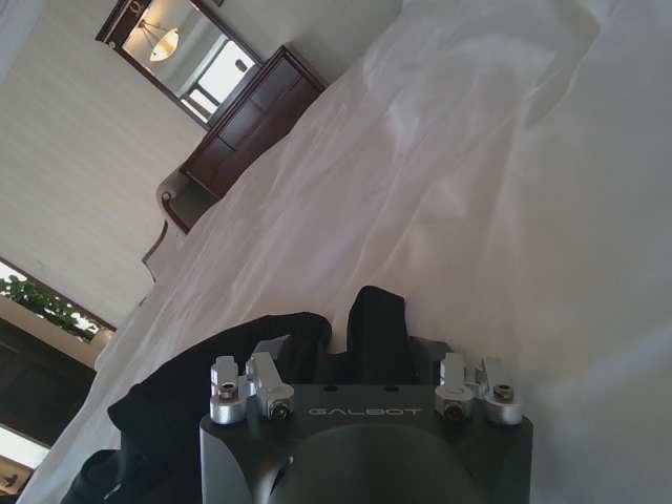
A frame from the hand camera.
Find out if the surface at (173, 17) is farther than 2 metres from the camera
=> yes
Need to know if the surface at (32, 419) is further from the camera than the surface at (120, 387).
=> yes
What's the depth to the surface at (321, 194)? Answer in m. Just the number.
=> 0.50
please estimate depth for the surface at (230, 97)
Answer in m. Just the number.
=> 3.19
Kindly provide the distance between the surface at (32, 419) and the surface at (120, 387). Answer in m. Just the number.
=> 4.47
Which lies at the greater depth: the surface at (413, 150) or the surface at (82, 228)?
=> surface at (82, 228)
